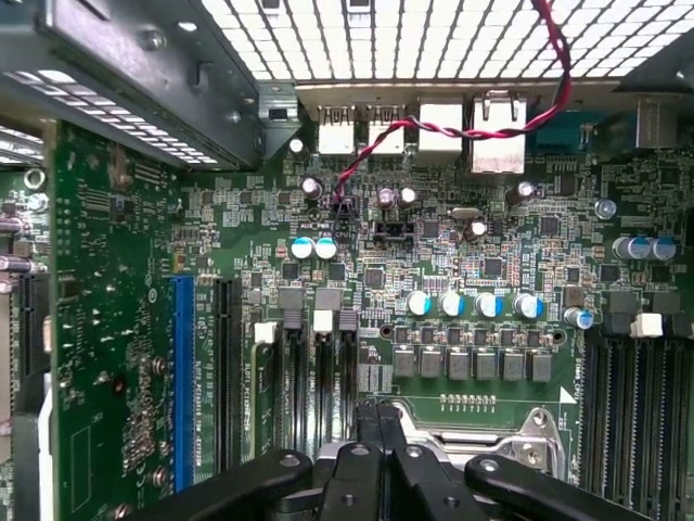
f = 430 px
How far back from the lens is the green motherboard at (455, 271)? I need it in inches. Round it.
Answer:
7 in
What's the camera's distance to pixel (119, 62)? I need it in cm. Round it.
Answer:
8 cm
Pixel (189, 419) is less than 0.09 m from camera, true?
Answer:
No
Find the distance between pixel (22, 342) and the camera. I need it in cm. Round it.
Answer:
17 cm
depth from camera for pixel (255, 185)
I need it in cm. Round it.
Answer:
17 cm
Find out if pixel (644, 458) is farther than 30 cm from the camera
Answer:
No
